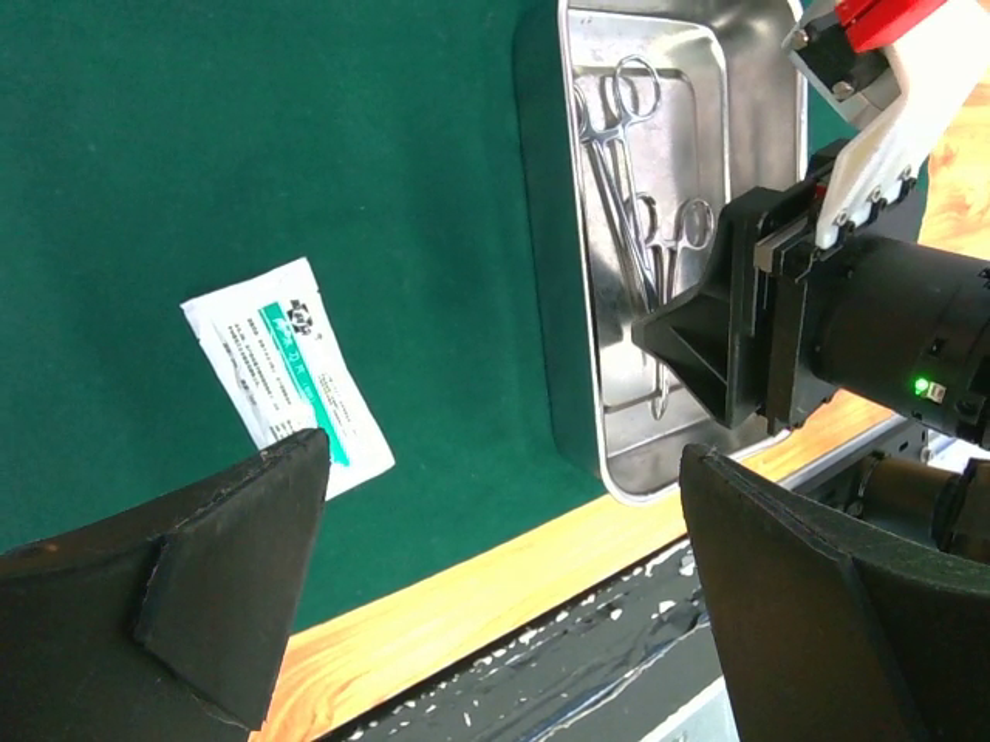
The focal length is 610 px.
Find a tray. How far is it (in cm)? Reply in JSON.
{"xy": [723, 135], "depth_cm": 34.5}
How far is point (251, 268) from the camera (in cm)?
22.1
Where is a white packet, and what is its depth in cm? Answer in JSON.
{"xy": [263, 328], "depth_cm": 22.5}
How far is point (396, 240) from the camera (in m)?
0.25
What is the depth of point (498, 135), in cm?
26.7
